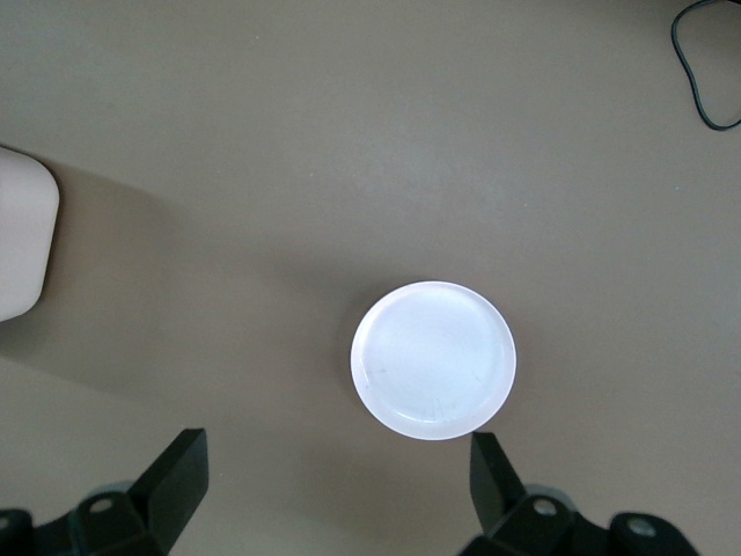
Find the true width of the plate @ (433, 359).
[A] 0.46 meters
[B] 0.29 meters
[C] 0.18 meters
C
distance from camera to the plate @ (433, 359)?
[A] 2.18 meters
[B] 1.06 meters
[C] 0.51 meters
C
